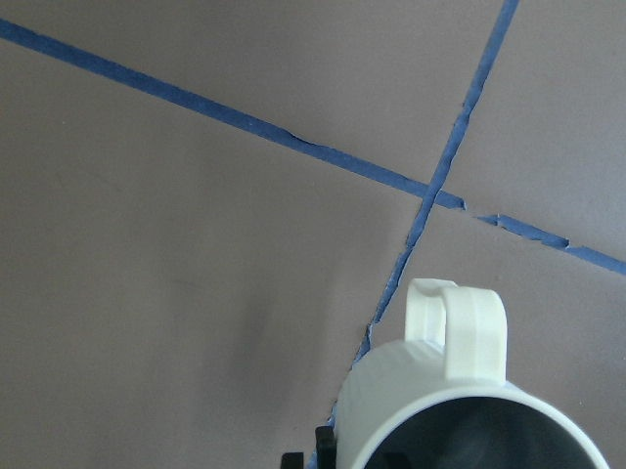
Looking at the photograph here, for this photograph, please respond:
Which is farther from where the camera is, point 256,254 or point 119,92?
point 256,254

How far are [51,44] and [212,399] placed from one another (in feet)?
0.82

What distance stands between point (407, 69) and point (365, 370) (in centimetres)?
20.2

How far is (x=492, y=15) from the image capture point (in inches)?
11.66

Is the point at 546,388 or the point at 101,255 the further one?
the point at 546,388

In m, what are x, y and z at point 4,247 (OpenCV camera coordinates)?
(-0.191, 0.006, 0.280)

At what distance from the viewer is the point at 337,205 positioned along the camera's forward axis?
0.31 meters

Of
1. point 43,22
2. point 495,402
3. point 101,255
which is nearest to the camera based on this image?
point 495,402

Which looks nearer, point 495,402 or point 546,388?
point 495,402

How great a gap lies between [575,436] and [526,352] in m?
0.18

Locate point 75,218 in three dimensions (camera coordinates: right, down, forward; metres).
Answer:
(-0.148, -0.012, 0.283)

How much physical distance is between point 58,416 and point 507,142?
367 millimetres

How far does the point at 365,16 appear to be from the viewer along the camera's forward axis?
11.11 inches

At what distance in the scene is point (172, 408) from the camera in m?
0.33

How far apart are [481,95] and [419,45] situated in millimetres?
56

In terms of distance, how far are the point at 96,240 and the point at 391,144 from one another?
0.20 m

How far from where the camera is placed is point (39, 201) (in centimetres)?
27.6

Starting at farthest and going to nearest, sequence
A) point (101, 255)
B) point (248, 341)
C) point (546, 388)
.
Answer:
point (546, 388) → point (248, 341) → point (101, 255)

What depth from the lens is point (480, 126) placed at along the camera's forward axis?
0.32 metres

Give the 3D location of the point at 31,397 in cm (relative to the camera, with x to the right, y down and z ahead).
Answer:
(-19.0, 10.8, 30.6)

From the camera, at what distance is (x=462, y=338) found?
151 millimetres

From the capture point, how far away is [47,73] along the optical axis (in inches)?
10.21

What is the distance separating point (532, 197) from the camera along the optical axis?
33.6 centimetres
